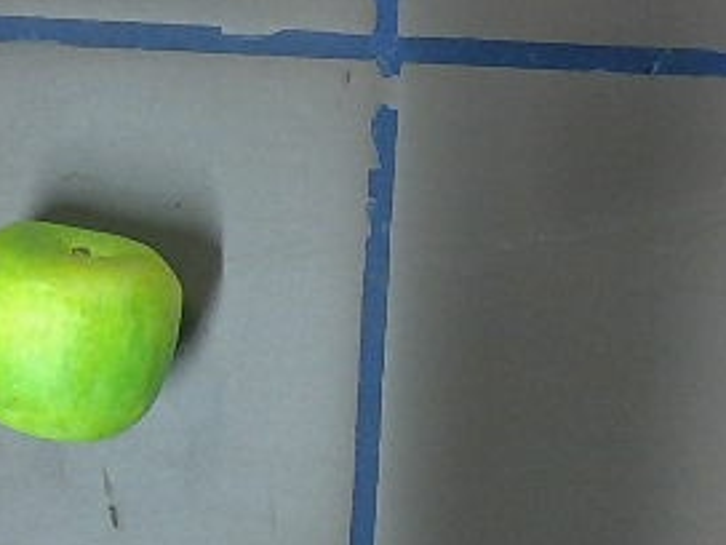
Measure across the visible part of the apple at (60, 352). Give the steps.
Actual size: about 7.4 cm
Edge pixels: (44, 435), (85, 231)
Size in the image = sqrt((85 - 44)^2 + (435 - 231)^2) = 208 px
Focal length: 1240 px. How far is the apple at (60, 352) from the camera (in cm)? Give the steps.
Distance from the camera = focal length * actual size / size in the image = 1240 * 7.4 / 208 = 44.1 cm
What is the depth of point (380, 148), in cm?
47.7
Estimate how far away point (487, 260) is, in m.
0.485
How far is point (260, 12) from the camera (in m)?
0.467
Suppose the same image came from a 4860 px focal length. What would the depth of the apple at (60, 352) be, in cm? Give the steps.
Distance from the camera = focal length * actual size / size in the image = 4860 * 7.4 / 208 = 172.9 cm
